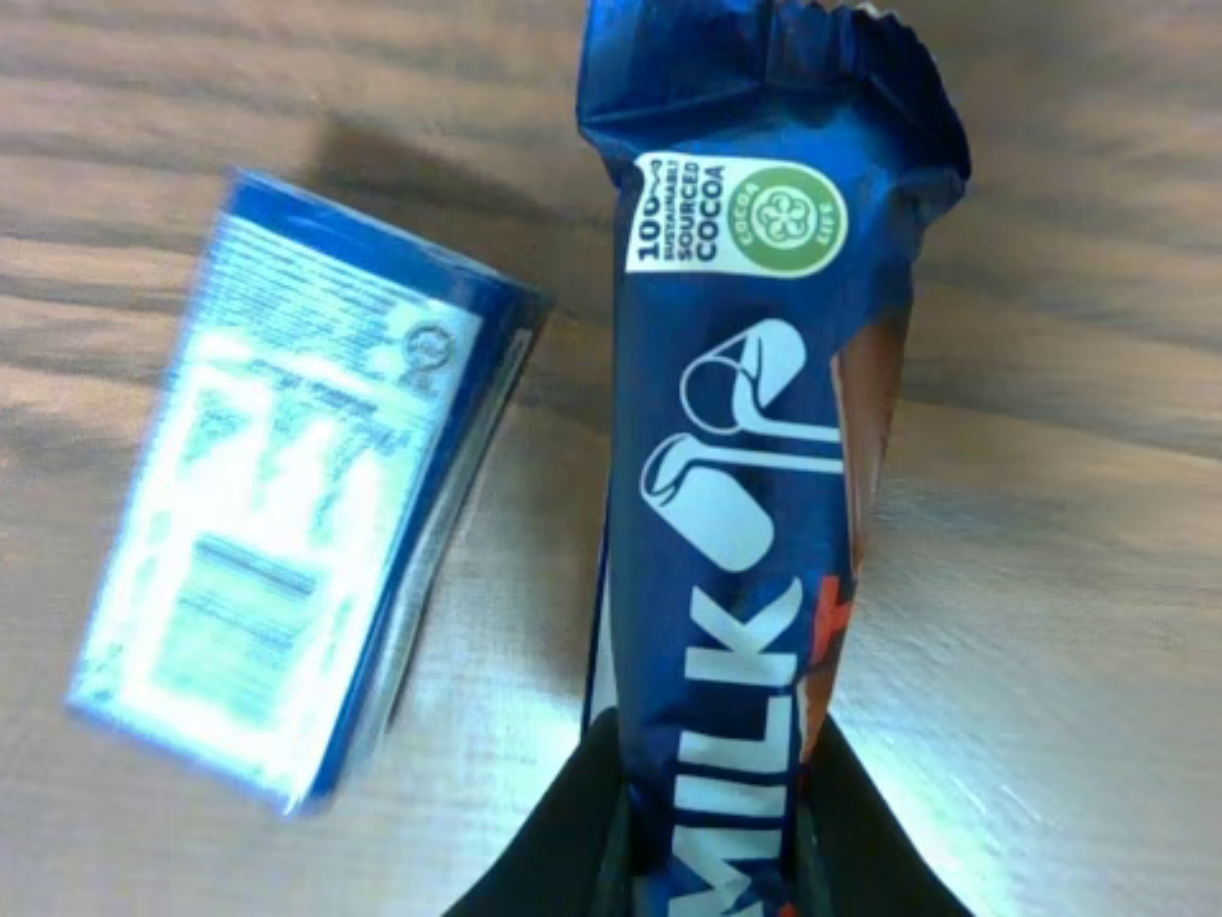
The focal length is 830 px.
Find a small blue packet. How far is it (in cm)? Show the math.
Location: (357, 332)
Opposite edges: (190, 757), (395, 230)
Size in the image = √((395 - 190)² + (757 - 230)²) = 565 px
True size ≈ 7.6 cm
Distance = focal length × true size / size in the image = 830 × 7.6 / 565 = 11.2 cm
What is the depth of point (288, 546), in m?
0.107
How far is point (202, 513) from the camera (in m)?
0.107
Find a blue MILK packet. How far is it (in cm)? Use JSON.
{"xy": [765, 113], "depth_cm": 6.5}
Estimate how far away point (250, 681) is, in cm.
10.9
